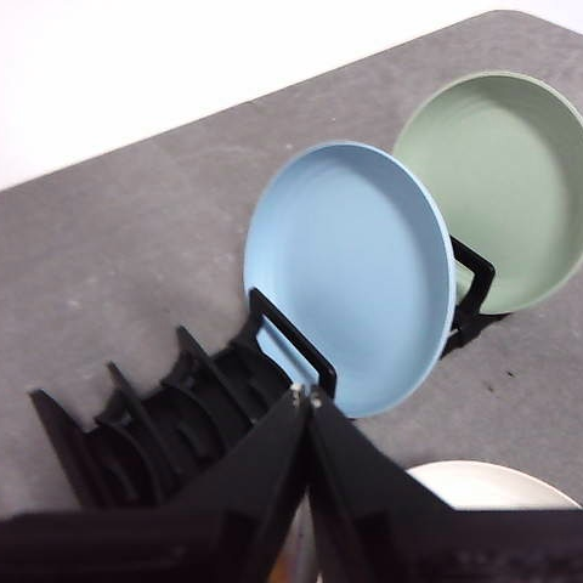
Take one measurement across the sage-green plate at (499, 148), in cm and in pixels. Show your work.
Actual size: about 18.5 cm
Edge pixels: (456, 80), (568, 278)
Size in pixels = sqrt((568 - 456)^2 + (278 - 80)^2) = 227 px
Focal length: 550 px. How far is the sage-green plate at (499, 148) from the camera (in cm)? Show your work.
Depth = focal length * actual size / size in pixels = 550 * 18.5 / 227 = 44.8 cm
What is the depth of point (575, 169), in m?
0.424
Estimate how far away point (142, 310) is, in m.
0.521
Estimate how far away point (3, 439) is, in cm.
43.2
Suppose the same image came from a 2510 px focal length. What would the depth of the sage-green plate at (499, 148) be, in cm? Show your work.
Depth = focal length * actual size / size in pixels = 2510 * 18.5 / 227 = 204.6 cm
